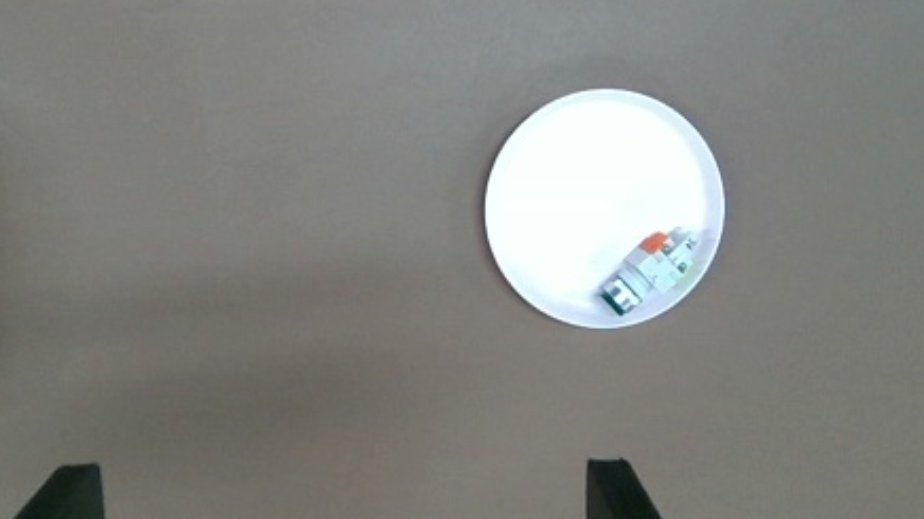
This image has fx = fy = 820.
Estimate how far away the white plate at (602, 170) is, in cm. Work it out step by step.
Real span ≈ 18.4 cm
Edges: (605, 90), (605, 327)
Apparent span = 327 − 90 = 237 px
Depth = focal length × real span / apparent span = 820 × 18.4 / 237 = 63.7 cm
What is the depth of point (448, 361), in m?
0.655
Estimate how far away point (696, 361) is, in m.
0.654
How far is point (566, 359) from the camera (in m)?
0.654
